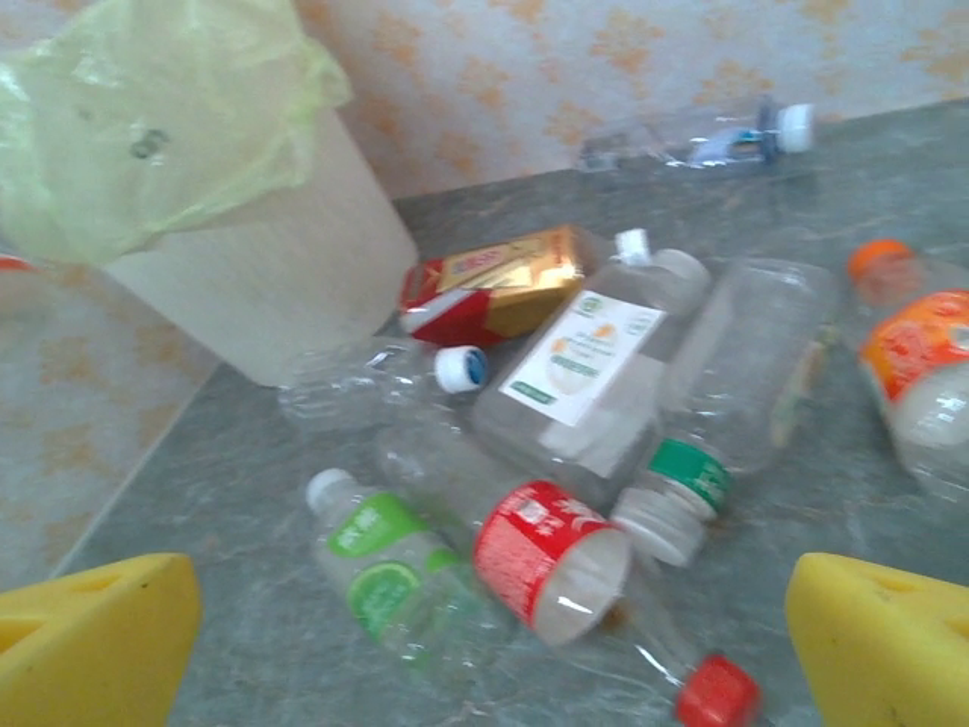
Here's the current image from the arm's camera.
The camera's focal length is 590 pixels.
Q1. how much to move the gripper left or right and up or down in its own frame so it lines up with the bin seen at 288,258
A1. Move the gripper 159 millimetres left and 60 millimetres down.

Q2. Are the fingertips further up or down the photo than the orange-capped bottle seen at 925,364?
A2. In the photo, the fingertips appear further down.

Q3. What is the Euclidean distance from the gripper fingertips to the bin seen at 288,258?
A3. The bin seen at 288,258 is 419 millimetres away.

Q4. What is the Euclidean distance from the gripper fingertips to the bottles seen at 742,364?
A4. The bottles seen at 742,364 are 230 millimetres away.

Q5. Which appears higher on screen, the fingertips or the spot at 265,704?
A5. The fingertips are higher in the image.

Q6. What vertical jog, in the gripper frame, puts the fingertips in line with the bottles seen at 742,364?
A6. It's 55 millimetres down.

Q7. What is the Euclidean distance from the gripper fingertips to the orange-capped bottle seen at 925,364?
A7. The orange-capped bottle seen at 925,364 is 237 millimetres away.

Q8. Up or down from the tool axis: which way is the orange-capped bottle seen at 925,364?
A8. Move the gripper down.

